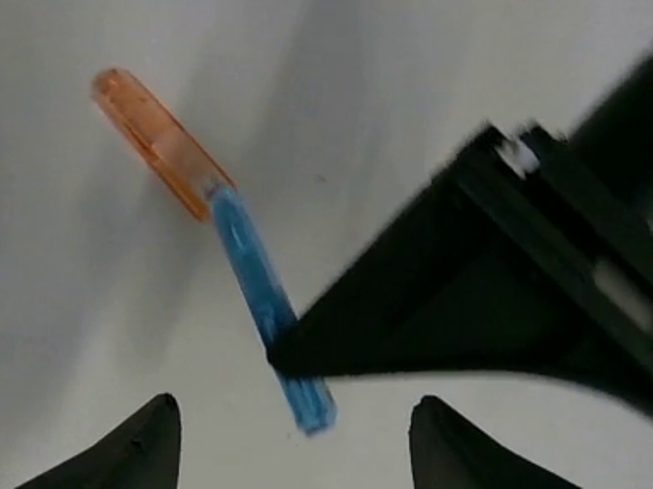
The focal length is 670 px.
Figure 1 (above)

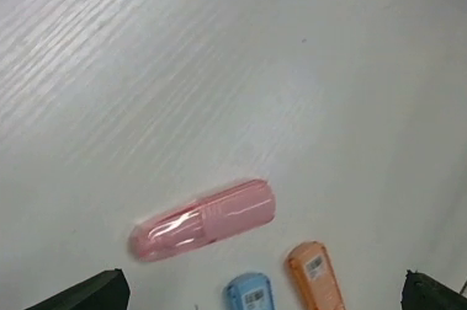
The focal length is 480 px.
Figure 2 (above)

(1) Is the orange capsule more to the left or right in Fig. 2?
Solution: right
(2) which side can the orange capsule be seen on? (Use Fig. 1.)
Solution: left
